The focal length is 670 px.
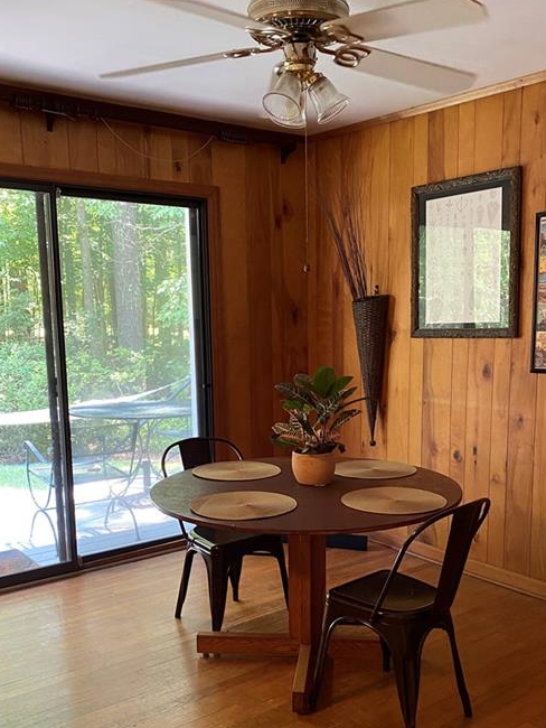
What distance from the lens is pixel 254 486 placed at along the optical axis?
2638mm

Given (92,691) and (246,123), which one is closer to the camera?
(92,691)

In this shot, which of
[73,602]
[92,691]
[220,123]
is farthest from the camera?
[220,123]

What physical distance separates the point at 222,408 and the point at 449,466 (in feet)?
4.52

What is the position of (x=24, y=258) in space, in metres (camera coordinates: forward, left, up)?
(3.40, 1.26, 0.54)

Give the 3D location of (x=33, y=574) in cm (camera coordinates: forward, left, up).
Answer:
(347, 126, -110)

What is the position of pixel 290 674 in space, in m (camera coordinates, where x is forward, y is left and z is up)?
(2.55, -0.07, -1.19)

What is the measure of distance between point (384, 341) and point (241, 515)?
2.02m

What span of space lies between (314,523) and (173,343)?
6.78 ft

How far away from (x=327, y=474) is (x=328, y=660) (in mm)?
725

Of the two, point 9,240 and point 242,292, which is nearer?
point 9,240

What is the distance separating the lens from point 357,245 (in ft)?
13.5

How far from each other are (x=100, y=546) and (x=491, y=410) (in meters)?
2.26

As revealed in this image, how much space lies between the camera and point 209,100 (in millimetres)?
3506

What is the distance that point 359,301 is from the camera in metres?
3.99

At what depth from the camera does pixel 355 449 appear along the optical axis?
4.26 m

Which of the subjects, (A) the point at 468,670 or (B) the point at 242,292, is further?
(B) the point at 242,292

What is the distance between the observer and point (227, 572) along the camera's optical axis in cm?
278

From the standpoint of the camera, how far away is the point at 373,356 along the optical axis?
156 inches

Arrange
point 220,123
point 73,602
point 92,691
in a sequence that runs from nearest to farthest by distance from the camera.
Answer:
point 92,691
point 73,602
point 220,123

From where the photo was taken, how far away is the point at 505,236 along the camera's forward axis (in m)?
3.33

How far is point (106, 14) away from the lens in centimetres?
239

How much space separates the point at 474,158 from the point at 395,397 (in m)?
1.38
